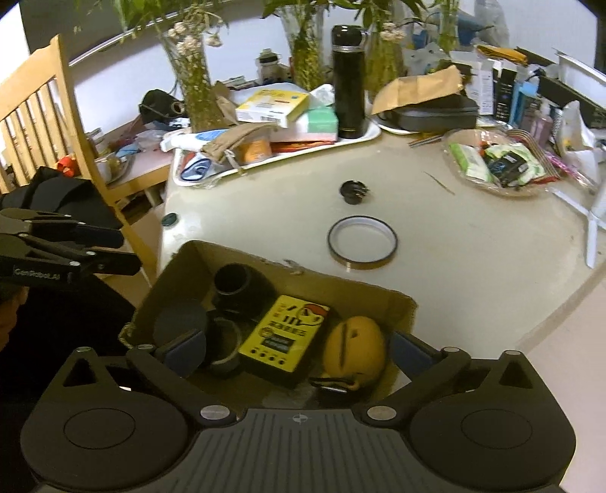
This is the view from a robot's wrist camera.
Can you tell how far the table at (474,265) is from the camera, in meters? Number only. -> 0.318
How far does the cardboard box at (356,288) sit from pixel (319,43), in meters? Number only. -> 0.559
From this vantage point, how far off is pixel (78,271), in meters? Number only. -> 0.142
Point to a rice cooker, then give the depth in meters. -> Not visible
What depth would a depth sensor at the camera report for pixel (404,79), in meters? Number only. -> 0.475
